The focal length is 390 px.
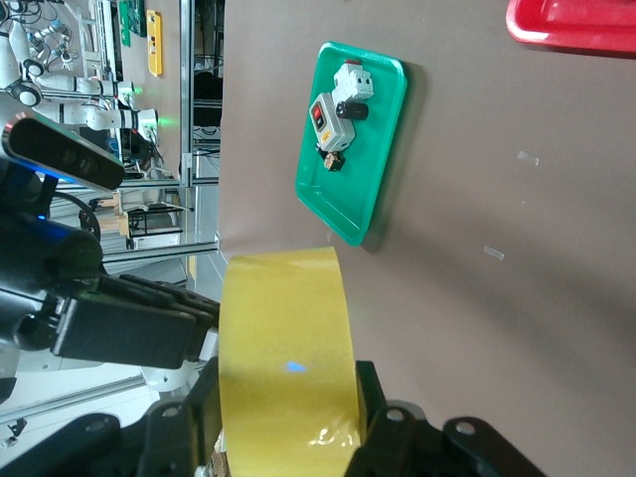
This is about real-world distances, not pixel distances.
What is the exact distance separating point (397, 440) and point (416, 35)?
2.026 feet

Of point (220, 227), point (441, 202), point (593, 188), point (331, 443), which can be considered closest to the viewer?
point (331, 443)

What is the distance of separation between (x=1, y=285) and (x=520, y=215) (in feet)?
1.641

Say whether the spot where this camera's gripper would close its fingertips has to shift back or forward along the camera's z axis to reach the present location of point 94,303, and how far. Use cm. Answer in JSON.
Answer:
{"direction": "forward", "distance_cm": 3.4}

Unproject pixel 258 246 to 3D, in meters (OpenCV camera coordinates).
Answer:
(-0.196, 0.022, 1.221)

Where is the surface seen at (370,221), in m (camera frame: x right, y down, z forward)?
(0.090, -0.035, 0.705)

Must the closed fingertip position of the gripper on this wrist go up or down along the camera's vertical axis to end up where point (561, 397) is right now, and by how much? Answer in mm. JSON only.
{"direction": "down", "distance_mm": 129}

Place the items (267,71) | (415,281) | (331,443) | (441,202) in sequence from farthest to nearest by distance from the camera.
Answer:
(267,71), (415,281), (441,202), (331,443)

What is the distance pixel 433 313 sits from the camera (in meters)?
0.615

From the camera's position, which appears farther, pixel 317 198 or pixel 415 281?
pixel 317 198

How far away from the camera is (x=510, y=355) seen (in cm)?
50.7

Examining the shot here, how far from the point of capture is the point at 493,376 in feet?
1.748

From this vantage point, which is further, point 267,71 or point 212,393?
point 267,71

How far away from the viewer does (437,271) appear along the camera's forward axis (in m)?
0.599

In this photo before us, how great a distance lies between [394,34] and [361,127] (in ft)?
0.521

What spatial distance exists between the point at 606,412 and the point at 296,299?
451 millimetres

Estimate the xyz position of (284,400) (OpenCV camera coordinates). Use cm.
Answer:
(-1.2, 5.5, 13.2)

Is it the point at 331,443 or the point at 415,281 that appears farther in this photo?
the point at 415,281

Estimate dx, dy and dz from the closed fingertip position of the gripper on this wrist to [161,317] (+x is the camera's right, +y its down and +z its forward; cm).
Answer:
(-7.7, -1.7, 4.8)

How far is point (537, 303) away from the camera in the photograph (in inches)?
18.45

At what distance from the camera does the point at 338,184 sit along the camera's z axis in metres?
0.786

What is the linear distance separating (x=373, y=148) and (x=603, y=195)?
14.50 inches

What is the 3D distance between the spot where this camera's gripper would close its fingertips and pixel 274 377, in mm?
34

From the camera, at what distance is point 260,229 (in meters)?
1.189

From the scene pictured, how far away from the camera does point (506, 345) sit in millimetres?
511

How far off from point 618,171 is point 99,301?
0.464m

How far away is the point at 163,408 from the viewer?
116 millimetres
